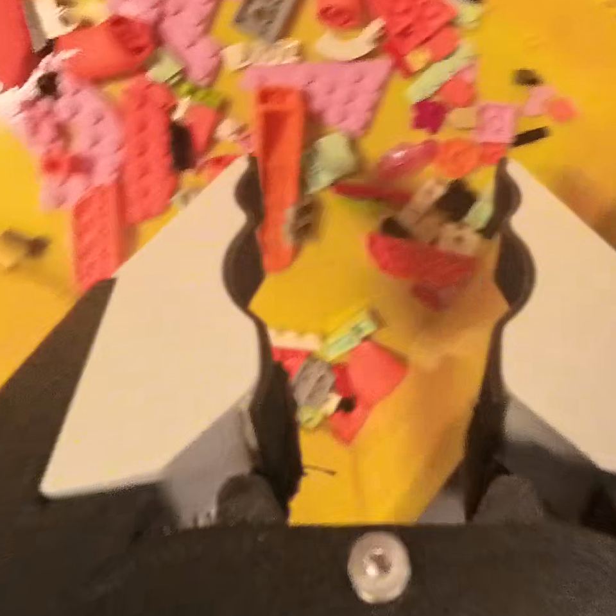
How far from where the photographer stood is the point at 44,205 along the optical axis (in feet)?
0.65

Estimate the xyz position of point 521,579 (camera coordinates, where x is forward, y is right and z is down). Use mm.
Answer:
(53, 21, 25)

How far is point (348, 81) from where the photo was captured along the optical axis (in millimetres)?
180

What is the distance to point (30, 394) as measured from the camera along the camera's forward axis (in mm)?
81

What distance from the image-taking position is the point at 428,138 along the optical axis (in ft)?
0.63

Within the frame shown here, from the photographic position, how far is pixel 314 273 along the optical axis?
215 millimetres

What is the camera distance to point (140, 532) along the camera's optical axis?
6.6 cm

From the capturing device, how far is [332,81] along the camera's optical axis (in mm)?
180

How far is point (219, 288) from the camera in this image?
0.09m

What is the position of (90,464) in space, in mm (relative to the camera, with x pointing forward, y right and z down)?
(72, -25, 17)

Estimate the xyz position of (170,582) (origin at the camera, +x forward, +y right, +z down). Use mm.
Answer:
(57, -12, 25)

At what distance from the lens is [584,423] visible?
0.07 metres
